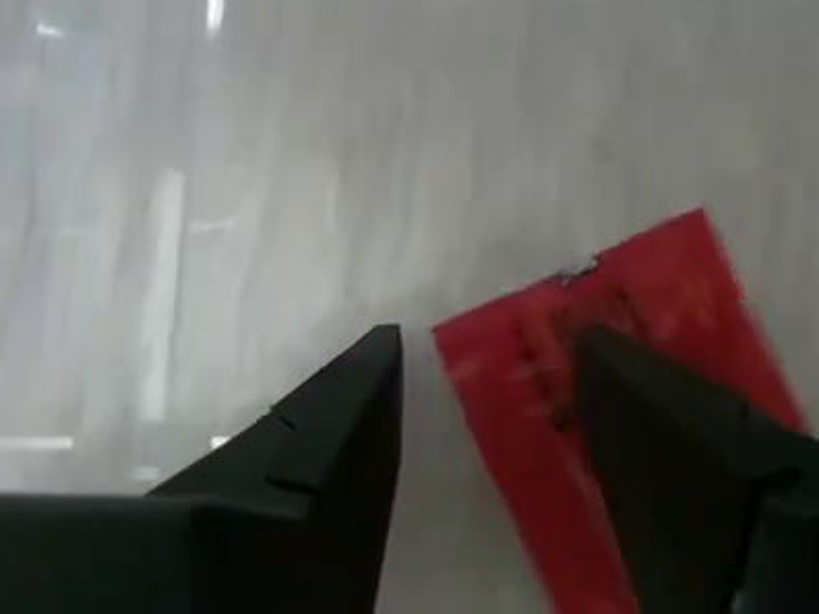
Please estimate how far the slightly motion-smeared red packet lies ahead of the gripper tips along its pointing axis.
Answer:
1.0 cm
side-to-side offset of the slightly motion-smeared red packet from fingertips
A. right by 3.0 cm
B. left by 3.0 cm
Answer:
A
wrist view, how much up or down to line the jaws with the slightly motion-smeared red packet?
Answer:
up by 1.0 cm
